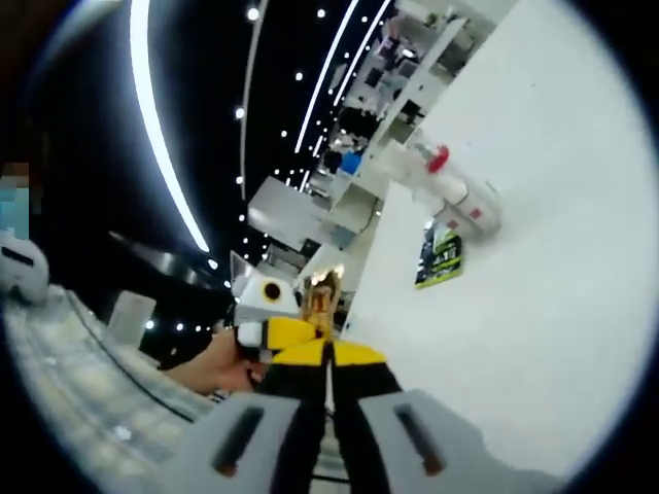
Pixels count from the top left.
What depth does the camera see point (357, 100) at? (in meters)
4.808 m

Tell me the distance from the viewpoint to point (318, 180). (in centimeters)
524.5 cm

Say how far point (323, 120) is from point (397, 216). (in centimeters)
571.9 cm

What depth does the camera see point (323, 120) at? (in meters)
5.266 m

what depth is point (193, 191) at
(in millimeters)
2897 mm

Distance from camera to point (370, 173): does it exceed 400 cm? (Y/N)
N

